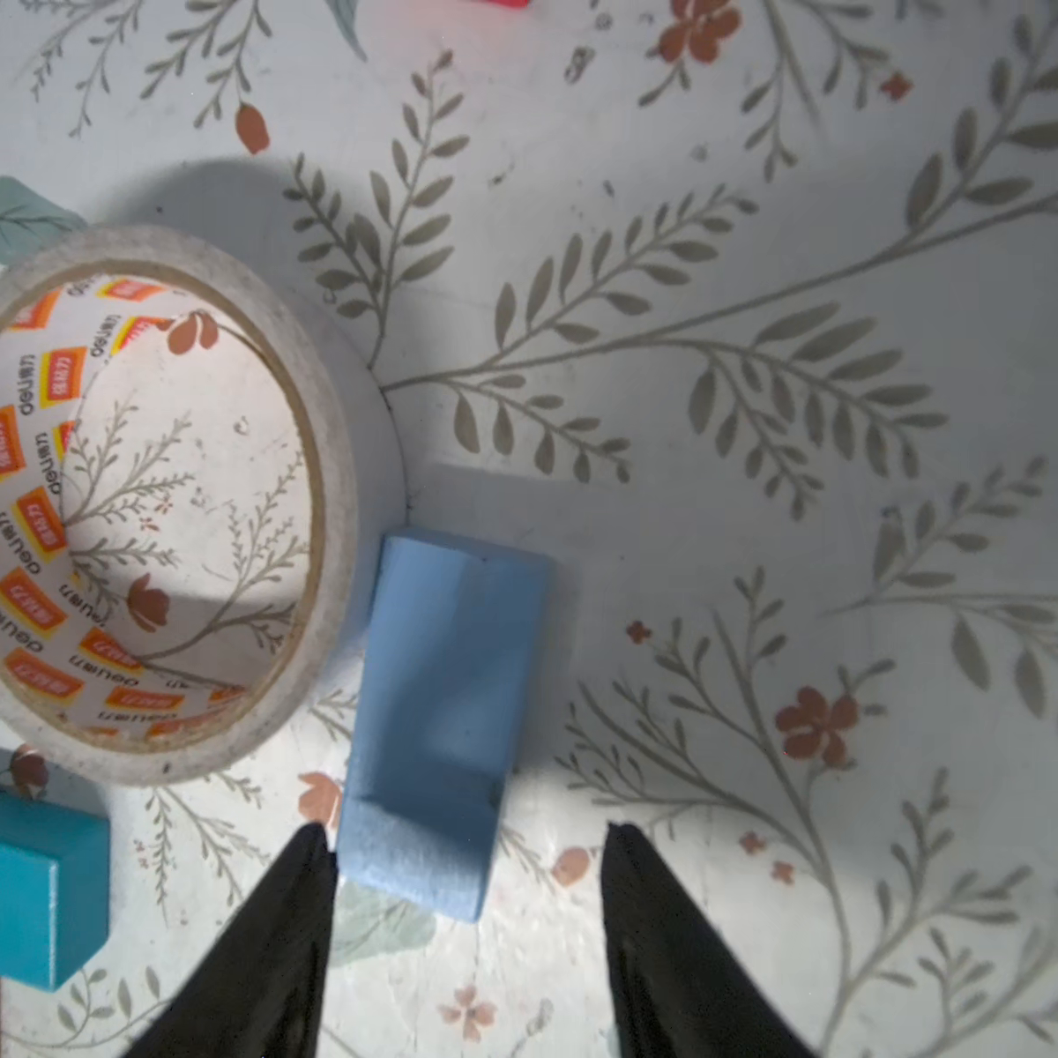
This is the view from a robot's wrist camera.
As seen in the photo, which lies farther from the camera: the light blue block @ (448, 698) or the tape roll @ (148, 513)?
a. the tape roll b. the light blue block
a.
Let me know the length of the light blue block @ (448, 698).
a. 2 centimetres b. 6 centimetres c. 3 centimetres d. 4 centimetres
b.
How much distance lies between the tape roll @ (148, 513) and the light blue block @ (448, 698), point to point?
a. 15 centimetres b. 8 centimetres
b.
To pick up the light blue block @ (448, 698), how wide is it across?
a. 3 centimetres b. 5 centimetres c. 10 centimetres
a.
